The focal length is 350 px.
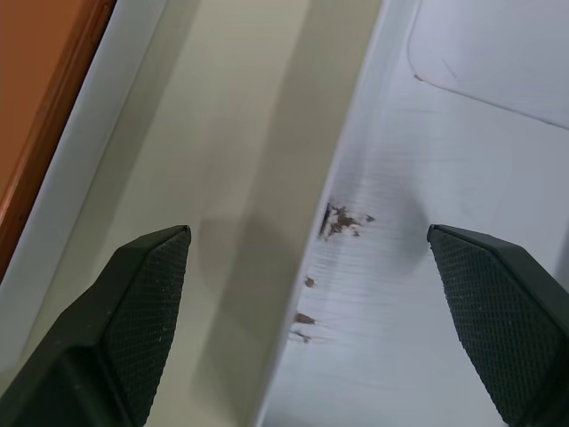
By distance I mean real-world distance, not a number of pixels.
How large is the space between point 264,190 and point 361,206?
32mm

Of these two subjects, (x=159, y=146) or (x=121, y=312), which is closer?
(x=121, y=312)

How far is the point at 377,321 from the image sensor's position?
11.0 centimetres

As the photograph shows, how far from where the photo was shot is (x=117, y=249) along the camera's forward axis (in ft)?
0.25

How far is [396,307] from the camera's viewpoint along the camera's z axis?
0.11 meters

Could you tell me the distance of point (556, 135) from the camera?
110 millimetres

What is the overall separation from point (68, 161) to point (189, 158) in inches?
1.40

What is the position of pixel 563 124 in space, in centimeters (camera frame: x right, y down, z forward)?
(9.0, -2.8, 11.0)

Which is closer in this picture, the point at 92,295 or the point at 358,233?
the point at 92,295

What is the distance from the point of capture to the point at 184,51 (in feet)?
0.39

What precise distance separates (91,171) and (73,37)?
3.9cm

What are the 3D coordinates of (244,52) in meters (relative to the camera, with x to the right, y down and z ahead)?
(-0.012, -0.055, 0.120)

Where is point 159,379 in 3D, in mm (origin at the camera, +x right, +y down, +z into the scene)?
(-26, 36, 76)

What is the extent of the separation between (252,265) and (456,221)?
6.6 cm

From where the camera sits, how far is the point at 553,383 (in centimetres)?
6.0

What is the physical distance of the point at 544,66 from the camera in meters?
0.11

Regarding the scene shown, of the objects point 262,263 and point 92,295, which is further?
point 262,263

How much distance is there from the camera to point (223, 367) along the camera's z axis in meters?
0.11

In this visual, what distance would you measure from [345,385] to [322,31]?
115 mm

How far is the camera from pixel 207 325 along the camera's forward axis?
0.366 feet

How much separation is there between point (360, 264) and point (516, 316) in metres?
0.05
